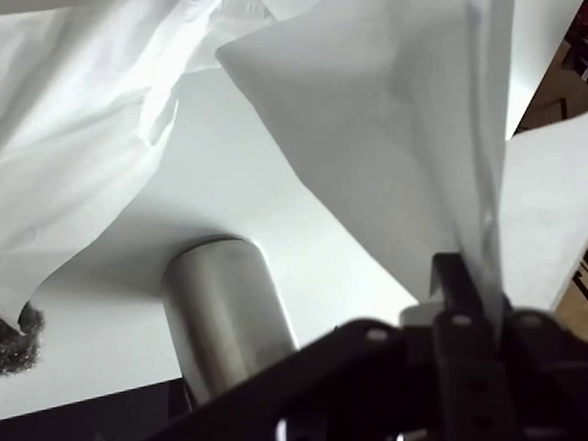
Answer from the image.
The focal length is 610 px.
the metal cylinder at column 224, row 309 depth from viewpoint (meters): 0.469
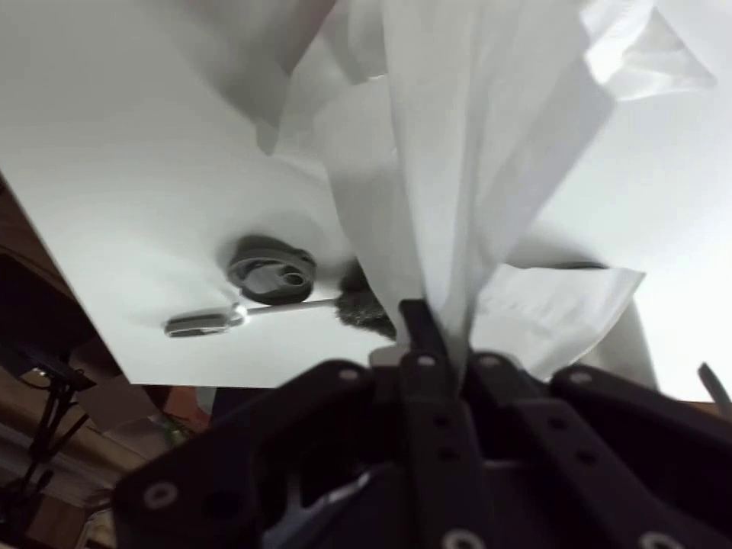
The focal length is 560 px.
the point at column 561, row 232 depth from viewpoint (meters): 0.501
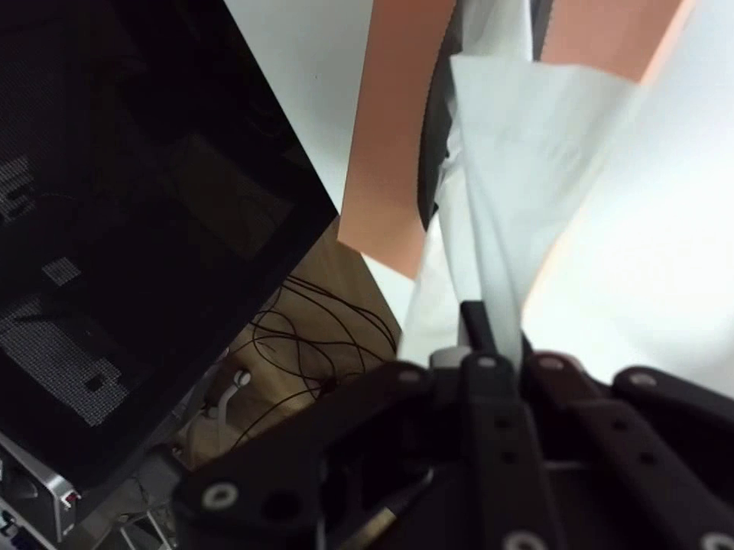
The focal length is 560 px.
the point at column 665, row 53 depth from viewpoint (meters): 0.200
